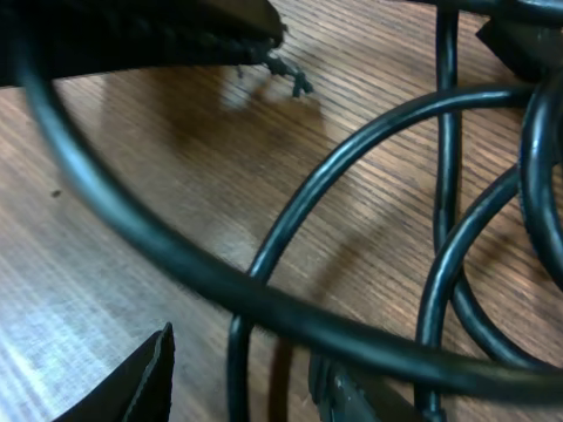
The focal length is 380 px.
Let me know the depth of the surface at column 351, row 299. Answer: Approximately 11.0 cm
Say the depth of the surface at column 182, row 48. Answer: Approximately 9.2 cm
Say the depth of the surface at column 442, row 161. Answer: Approximately 11.3 cm
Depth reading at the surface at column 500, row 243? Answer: Approximately 10.7 cm
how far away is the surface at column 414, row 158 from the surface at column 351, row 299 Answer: Approximately 4.6 cm
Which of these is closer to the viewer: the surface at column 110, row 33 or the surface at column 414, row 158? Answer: The surface at column 110, row 33
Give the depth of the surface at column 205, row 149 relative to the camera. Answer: Approximately 13.2 cm
